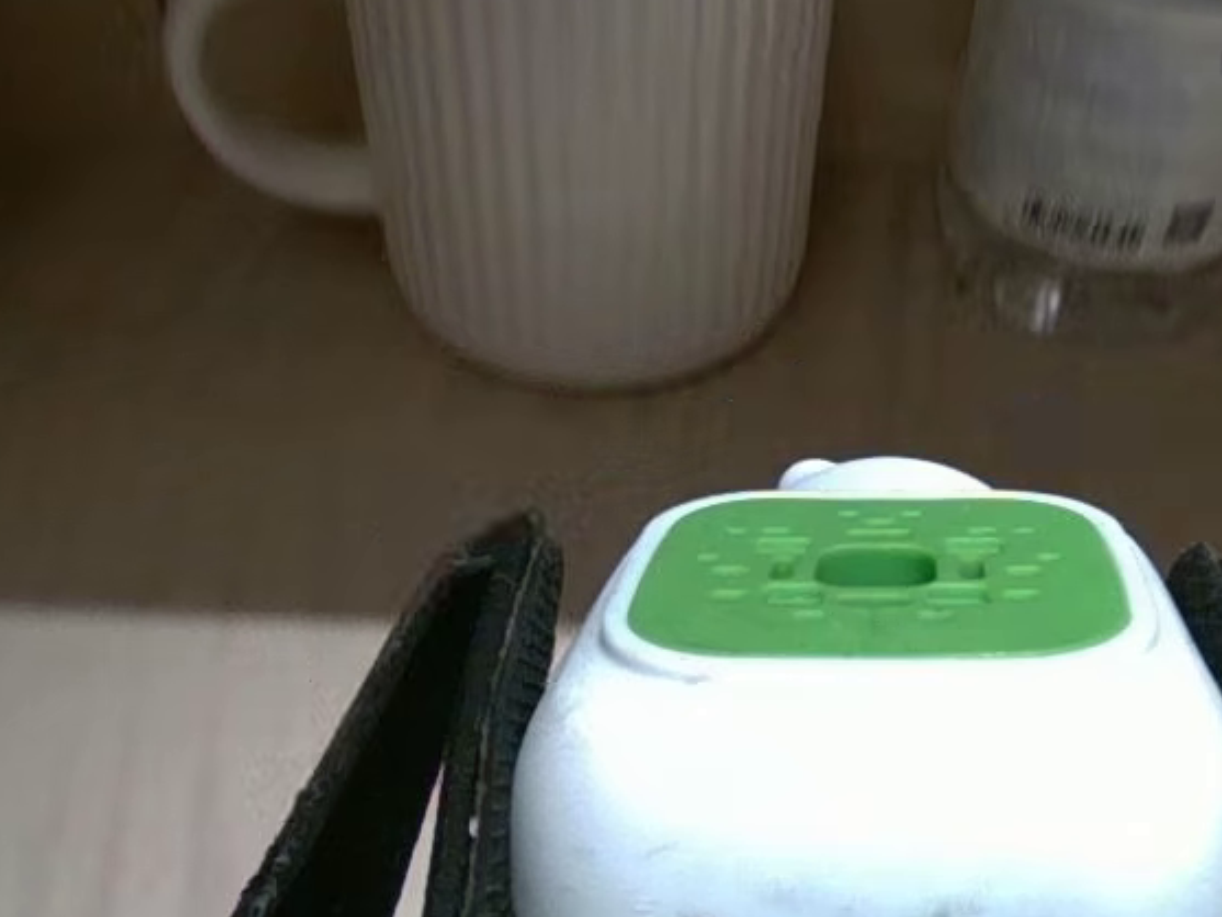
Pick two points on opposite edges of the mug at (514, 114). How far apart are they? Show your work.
Physical span: about 12.6 cm
Edge pixels: (185, 114), (819, 114)
Apparent span = 819 - 185 = 634 px
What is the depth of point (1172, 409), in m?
0.309
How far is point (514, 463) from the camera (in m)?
0.291
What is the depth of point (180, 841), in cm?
23.4
